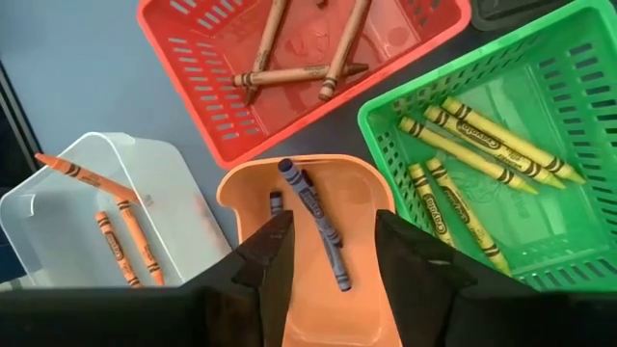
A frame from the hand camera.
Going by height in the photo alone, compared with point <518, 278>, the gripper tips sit higher.
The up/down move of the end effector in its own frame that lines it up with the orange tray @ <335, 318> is 12.9 cm down.
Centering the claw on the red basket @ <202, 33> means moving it 8.4 cm left and 7.0 cm up.
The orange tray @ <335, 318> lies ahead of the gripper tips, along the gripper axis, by 8.4 cm.
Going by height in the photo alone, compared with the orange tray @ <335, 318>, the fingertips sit higher.
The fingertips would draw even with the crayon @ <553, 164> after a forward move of 7.4 cm.
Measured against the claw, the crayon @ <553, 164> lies right.
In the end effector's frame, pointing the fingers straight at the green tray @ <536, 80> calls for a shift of 12.5 cm right and 4.2 cm up.
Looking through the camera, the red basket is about 22.1 cm away.
